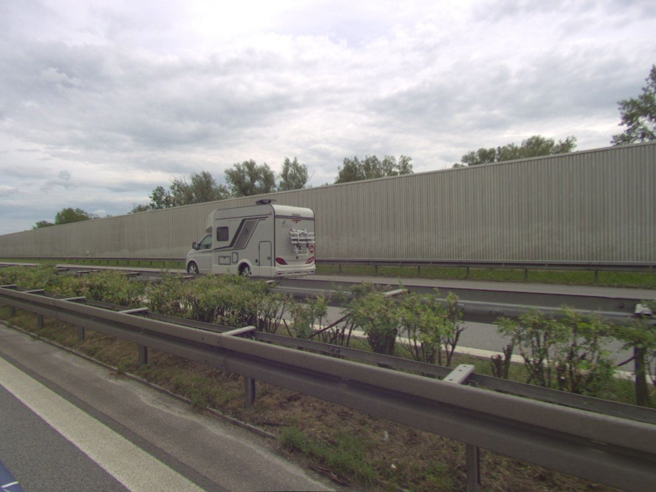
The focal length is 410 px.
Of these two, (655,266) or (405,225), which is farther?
(405,225)

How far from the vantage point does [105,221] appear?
39.2 metres

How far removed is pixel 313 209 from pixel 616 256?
10.5 metres

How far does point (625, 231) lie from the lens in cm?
1438

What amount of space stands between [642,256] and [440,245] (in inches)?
266

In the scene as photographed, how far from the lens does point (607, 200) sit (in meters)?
14.7

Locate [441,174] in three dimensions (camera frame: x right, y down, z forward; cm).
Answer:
(489, -302, 1803)

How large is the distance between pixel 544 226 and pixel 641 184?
3.06m

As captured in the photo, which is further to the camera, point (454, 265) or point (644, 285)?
point (454, 265)

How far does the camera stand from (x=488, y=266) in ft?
49.7

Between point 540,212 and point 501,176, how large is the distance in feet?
6.44

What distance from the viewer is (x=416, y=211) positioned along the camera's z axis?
18763mm

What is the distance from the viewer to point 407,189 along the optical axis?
62.4 ft

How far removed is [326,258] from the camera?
1189 centimetres

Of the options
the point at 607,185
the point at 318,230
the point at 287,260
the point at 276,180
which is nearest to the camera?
the point at 318,230

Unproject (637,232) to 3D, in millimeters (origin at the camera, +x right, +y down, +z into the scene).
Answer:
(10174, -431, 14196)

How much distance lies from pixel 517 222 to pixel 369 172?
4055 centimetres

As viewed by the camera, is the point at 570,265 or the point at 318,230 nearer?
the point at 318,230

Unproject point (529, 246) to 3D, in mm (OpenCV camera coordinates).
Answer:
(7641, 11, 16069)

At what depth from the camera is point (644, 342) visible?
8.64 feet

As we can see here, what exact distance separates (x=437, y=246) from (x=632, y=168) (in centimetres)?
711

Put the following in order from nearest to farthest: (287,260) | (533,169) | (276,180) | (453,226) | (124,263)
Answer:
(287,260), (533,169), (453,226), (124,263), (276,180)

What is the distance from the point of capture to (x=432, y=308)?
3.21 m
